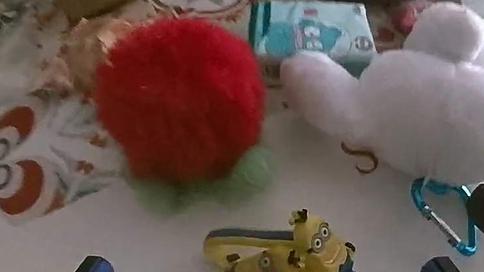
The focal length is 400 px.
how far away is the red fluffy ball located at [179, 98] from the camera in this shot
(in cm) 14.6 centimeters
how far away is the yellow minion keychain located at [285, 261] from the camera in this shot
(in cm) 13.1 centimeters
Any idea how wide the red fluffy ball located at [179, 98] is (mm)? 69 millimeters
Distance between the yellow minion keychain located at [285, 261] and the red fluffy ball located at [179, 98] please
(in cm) 6.9 centimeters
